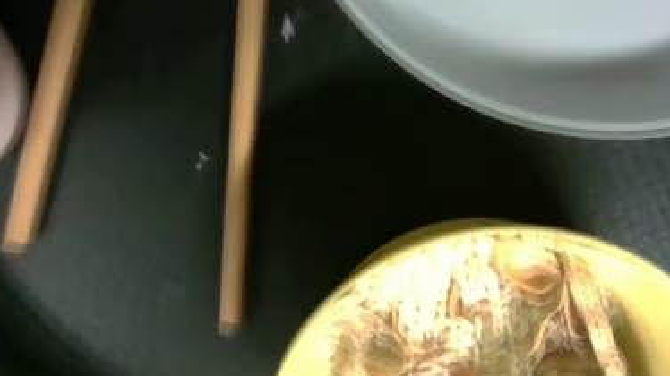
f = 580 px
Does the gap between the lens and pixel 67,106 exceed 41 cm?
no
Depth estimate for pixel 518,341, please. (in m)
0.180 m
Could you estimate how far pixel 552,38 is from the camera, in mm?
173 mm
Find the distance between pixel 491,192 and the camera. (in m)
0.186 m
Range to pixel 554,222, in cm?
18.7 cm
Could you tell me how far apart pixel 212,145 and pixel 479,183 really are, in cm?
8.5 cm
